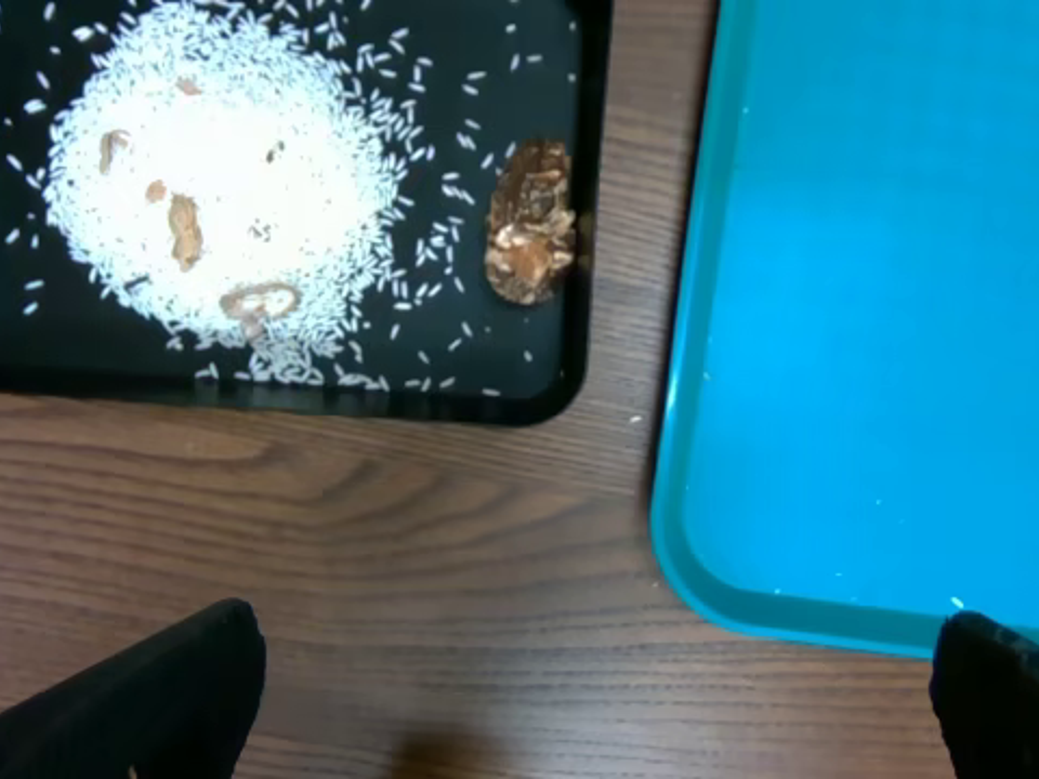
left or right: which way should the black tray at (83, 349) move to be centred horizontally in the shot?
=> right
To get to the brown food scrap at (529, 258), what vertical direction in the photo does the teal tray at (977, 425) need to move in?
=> up
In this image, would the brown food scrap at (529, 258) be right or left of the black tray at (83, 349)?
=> right
